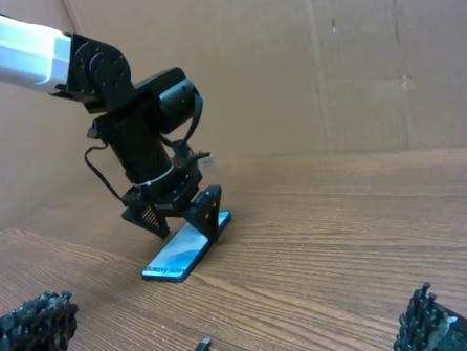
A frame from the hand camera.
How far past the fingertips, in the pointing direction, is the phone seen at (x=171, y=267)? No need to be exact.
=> The phone seen at (x=171, y=267) lies ahead of the gripper tips, along the gripper axis, by 298 mm.
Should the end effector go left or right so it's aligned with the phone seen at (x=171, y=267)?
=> Compared with the jaws, the phone seen at (x=171, y=267) is off to the left.
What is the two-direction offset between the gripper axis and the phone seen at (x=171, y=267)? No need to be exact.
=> To line the gripper up with the phone seen at (x=171, y=267) in its own frame, it should move 96 mm to the left and 217 mm down.
